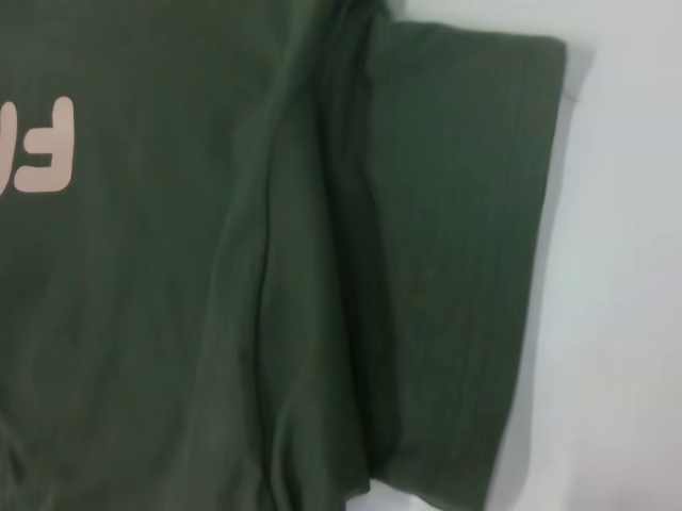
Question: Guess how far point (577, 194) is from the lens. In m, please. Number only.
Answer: 0.245

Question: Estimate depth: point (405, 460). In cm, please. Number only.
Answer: 24.6

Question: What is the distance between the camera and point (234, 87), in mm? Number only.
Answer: 299

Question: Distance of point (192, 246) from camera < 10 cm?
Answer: Nope.

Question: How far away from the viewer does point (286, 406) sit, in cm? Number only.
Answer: 24.8

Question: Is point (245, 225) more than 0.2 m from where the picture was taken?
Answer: Yep.

